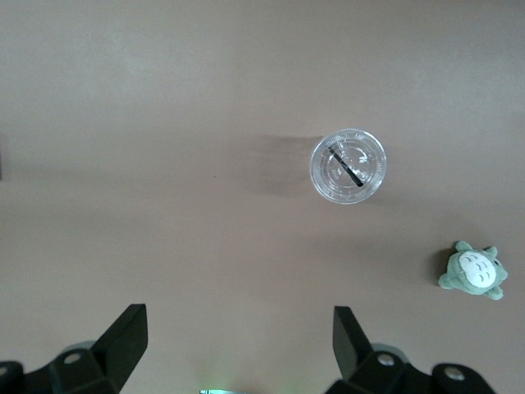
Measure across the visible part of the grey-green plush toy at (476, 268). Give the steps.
True size ~ 11.4 cm
Endpoints: (447, 262), (507, 275)
Size in the image = sqrt((507 - 447)**2 + (275 - 262)**2) = 61 px
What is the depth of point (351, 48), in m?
0.505
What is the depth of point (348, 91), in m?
0.521
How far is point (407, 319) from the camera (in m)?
0.626
